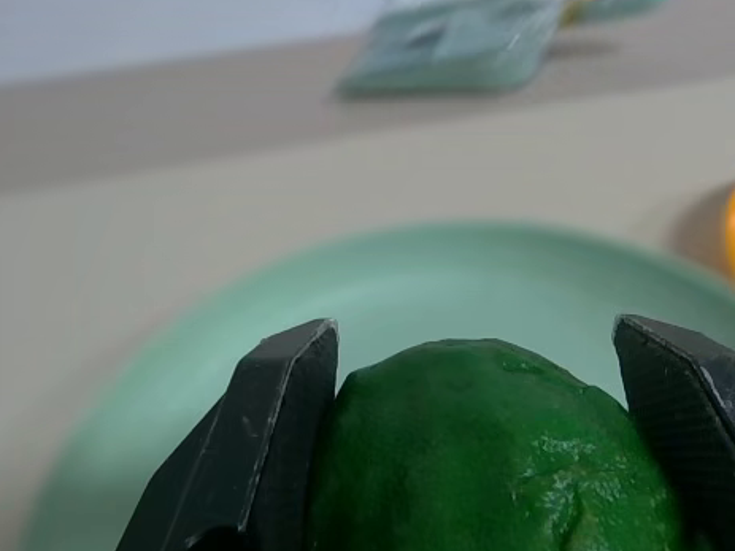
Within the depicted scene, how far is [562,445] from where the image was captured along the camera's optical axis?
0.224 ft

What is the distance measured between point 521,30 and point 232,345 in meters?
0.312

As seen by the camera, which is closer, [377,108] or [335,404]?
[335,404]

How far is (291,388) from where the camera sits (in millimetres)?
74

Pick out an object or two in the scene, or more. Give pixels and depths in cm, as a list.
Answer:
- bumpy dark-green oval fruit (508, 520): 6.2 cm

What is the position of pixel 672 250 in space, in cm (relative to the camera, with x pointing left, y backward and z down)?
(-12.0, -23.8, -1.0)

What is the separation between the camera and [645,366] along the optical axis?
0.083 metres

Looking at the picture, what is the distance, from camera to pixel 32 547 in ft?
0.516

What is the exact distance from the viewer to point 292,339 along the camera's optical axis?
8.7 cm

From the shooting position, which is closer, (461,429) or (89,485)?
(461,429)

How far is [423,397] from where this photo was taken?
79 millimetres

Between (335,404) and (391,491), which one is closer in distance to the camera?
(391,491)

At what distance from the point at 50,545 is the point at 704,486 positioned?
153mm

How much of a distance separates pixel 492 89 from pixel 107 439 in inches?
12.32

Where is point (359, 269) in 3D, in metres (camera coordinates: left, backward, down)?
(0.003, -0.240, -0.002)

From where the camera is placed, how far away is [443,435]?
7.2 cm

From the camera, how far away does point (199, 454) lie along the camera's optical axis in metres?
0.066
